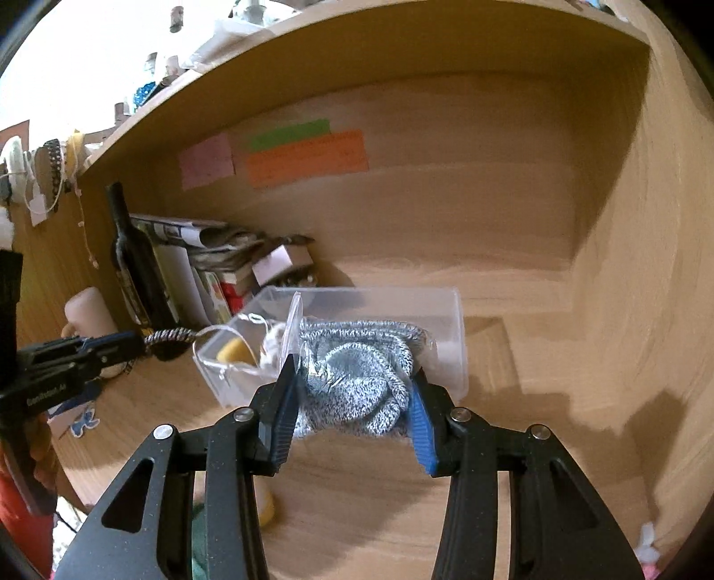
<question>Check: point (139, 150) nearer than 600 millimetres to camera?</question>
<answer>Yes.</answer>
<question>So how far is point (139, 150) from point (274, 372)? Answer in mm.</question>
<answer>425</answer>
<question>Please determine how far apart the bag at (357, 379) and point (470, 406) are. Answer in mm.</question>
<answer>195</answer>
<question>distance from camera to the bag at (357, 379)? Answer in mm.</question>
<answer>102</answer>
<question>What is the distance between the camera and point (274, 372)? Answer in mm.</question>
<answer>222</answer>
